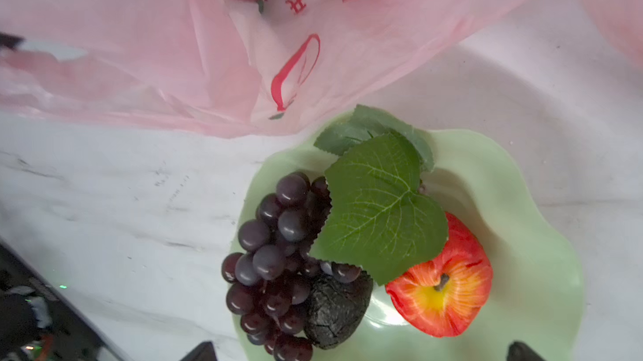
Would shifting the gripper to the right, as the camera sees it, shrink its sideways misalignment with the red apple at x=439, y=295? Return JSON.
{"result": "yes"}
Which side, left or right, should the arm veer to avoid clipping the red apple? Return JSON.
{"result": "left"}
